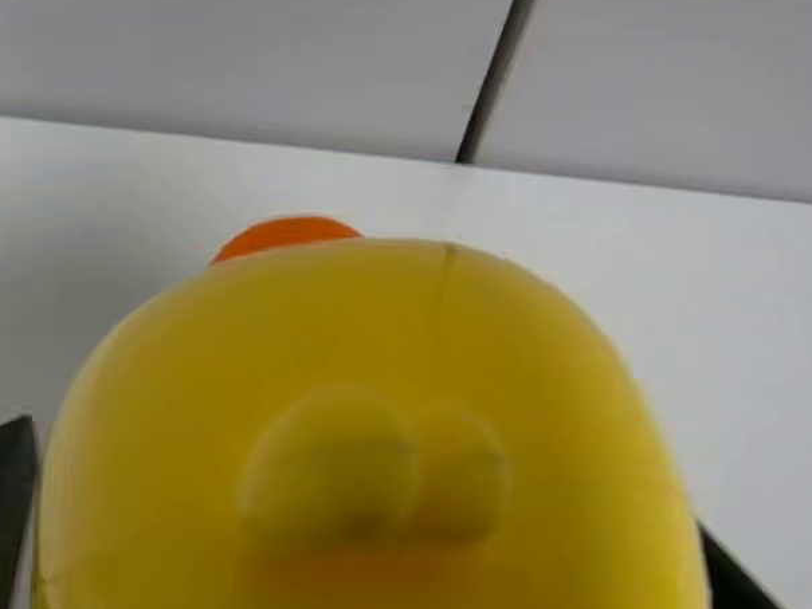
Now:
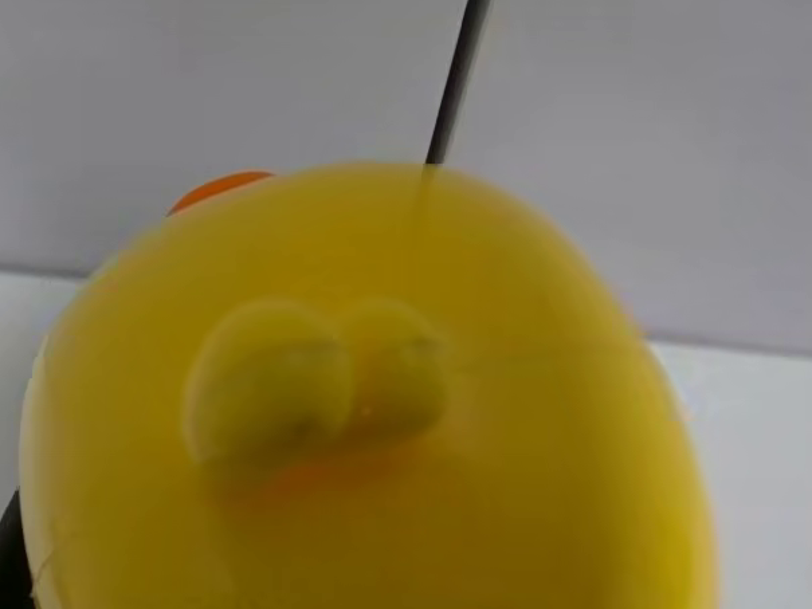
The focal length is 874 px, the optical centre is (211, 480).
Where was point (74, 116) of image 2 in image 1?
out of view
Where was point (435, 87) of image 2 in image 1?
out of view
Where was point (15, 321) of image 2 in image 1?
out of view
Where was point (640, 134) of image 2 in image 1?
out of view
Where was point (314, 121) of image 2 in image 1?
out of view
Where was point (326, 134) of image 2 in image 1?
out of view
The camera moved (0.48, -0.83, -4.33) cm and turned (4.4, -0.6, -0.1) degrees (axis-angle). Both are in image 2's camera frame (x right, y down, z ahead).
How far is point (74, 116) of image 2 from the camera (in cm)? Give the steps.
In image 1: out of view, so can't triangulate
Depth ≈ 19.6 cm
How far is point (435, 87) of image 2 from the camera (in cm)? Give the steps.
In image 1: out of view, so can't triangulate
Depth ≈ 17.0 cm
